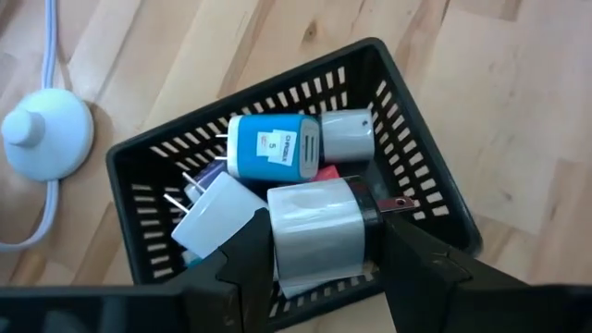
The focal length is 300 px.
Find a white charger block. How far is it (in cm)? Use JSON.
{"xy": [314, 235], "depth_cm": 8.7}
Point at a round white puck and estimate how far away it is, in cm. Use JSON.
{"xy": [46, 139], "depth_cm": 20.5}
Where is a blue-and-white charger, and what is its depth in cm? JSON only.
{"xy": [273, 149], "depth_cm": 13.5}
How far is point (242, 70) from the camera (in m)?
0.212
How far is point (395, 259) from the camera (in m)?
0.083
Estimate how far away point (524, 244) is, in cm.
16.9
